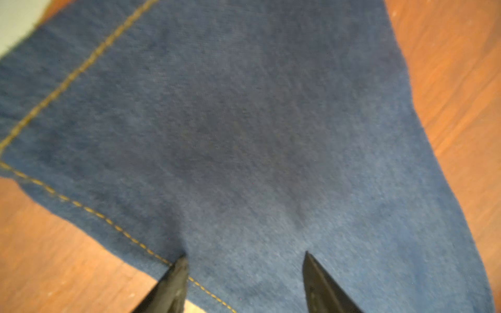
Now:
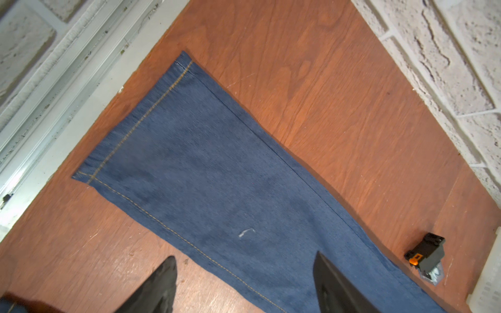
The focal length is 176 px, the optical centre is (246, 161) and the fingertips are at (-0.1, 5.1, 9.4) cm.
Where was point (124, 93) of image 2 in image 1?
out of view
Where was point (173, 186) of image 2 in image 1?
[205, 198]
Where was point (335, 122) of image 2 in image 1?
out of view
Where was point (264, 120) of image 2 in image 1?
[425, 93]
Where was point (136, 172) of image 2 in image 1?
[123, 160]
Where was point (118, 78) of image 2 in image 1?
out of view
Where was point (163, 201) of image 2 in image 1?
[180, 227]
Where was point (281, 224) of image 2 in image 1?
[372, 277]
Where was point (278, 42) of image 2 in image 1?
out of view
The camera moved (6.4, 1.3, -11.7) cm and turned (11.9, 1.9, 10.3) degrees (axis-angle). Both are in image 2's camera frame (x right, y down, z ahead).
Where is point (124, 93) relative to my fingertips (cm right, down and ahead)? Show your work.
Same point in image 1: out of view, so can't triangulate
Depth by eye ≈ 18.5 cm
Right of the camera ≈ -12.9 cm
Down from the camera ≈ -6.8 cm
From the fingertips = (right, down, depth) - fingertips = (-12.9, -6.8, 18.5) - (-0.1, 5.1, 9.4) = (-12.8, -11.9, 9.1) cm
Between the fingers? no
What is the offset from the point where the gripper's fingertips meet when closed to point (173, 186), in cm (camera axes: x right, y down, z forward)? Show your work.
Same point in image 1: (205, 198)
Lens distortion: small
Without the rotation = (205, 198) rotated by (-11.9, -1.9, -10.3) degrees = (207, 247)
Disparity in y = 247 - 186 = 61 px
Pixels from centre = 247 - 161 = 86 px
Depth = (focal length * move down - pixels from centre * move ahead) / disparity = (176 * 1.3 - 86 * (-11.7)) / 61 = (228.8 - (-1006.2)) / 61 = 1235 / 61 = 20.2 cm
Right of the camera ≈ -8.4 cm
Down from the camera ≈ 2.6 cm
From the fingertips = (right, down, depth) - fingertips = (-8.4, 2.6, 20.2) - (-0.1, 5.1, 9.4) = (-8.3, -2.5, 10.8) cm
Between the fingers? no
